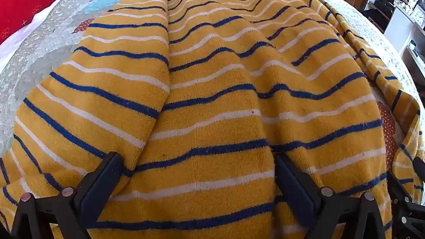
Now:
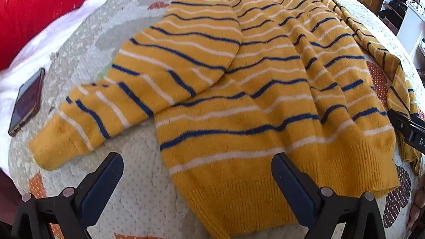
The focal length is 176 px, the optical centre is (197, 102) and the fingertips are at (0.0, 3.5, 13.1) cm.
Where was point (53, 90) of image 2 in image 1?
out of view
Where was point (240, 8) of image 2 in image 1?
[182, 26]
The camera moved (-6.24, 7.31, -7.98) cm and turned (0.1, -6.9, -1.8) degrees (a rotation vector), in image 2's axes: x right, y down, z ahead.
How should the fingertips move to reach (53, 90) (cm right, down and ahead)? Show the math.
In image 1: out of view, so can't triangulate
Estimated depth: about 19.2 cm
Right of the camera: about -20.9 cm
Down from the camera: about -1.8 cm
Offset = (right, down, depth) - fingertips = (-20.9, -1.8, 19.2) - (0.0, 3.5, 13.1) = (-20.9, -5.3, 6.1) cm
If I closed now, would that point be between the fingertips? no
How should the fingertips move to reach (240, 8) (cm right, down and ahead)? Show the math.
In image 1: (182, 26)
Lens distortion: too large to triangulate
Estimated depth: about 25.2 cm
Right of the camera: about 7.0 cm
Down from the camera: about -15.4 cm
Offset = (right, down, depth) - fingertips = (7.0, -15.4, 25.2) - (0.0, 3.5, 13.1) = (7.0, -18.9, 12.1) cm
If I closed now, would that point be between the fingertips? no
